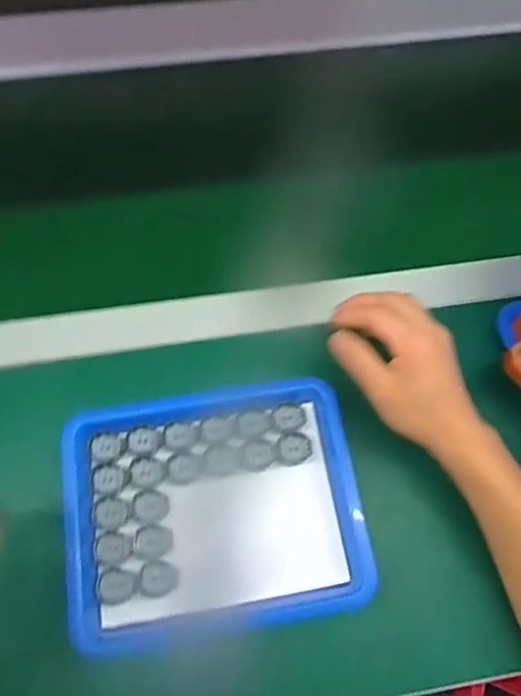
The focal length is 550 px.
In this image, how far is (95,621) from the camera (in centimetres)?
39.6

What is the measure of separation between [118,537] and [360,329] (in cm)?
24.1

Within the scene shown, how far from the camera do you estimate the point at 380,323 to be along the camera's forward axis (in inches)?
16.11

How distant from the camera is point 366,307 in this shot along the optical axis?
1.378ft

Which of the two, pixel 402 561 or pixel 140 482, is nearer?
pixel 140 482

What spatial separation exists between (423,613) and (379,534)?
0.232 feet

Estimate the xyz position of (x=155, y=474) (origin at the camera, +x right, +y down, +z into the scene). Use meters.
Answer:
(-0.082, 0.100, 0.432)

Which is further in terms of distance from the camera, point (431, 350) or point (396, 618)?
point (396, 618)

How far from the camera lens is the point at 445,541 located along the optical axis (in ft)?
1.52

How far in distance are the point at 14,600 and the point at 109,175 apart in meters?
1.19

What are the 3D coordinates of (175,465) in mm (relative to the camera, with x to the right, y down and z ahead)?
(-67, 93, 436)

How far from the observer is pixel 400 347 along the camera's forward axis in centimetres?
39.7

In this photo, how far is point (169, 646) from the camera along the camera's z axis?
484mm

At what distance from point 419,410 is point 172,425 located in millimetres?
194

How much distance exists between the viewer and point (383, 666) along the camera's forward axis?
45.8cm

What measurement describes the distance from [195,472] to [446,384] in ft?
0.66

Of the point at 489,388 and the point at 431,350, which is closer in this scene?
the point at 431,350

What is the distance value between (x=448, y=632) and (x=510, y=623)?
5.1 centimetres

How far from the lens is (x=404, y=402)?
39.0cm

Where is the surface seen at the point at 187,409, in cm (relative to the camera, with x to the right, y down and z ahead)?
(-6.0, 5.0, 45.2)

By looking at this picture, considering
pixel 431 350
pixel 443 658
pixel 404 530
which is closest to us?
pixel 431 350

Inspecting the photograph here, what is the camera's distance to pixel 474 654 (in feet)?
1.40

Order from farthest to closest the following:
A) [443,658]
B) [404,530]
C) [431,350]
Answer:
[404,530] → [443,658] → [431,350]
